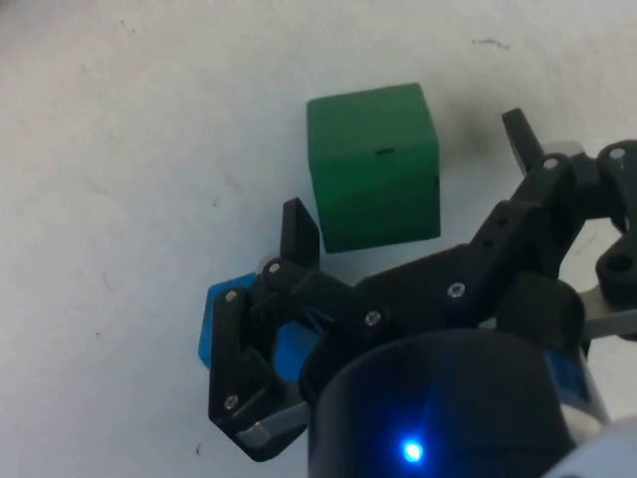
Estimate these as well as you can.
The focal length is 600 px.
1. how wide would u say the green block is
about 0.049 m
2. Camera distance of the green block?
about 0.229 m
